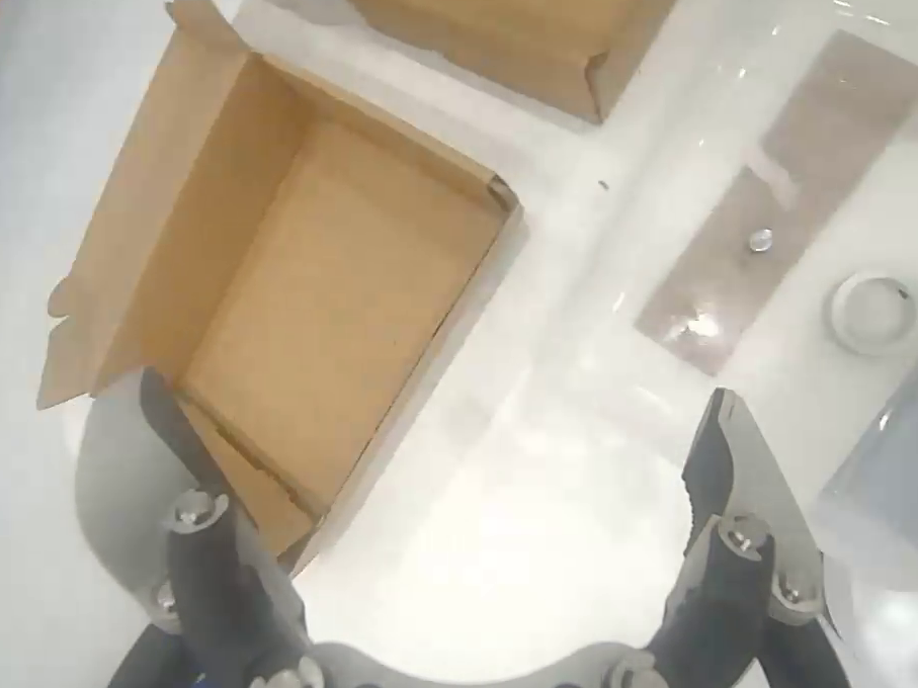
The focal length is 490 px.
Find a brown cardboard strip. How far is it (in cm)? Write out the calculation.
Position in the image: (858, 93)
Edge pixels: (677, 355), (887, 51)
Span in pixels = √((887 − 677)² + (355 − 51)²) = 369 px
True span ≈ 21.8 cm
Depth = focal length × true span ÷ span in pixels = 490 × 21.8 ÷ 369 = 28.9 cm
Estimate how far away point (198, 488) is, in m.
0.087
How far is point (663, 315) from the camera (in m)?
0.310
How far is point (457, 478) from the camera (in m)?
0.359
